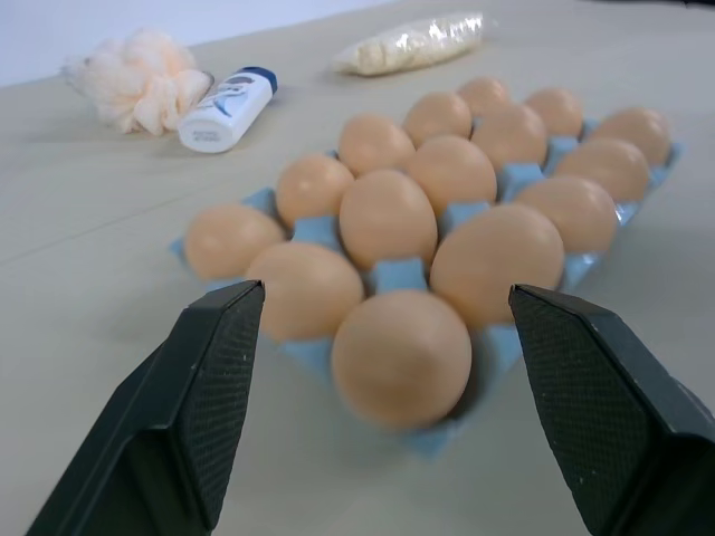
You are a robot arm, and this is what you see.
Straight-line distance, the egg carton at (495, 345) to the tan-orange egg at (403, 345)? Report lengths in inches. 1.2 inches
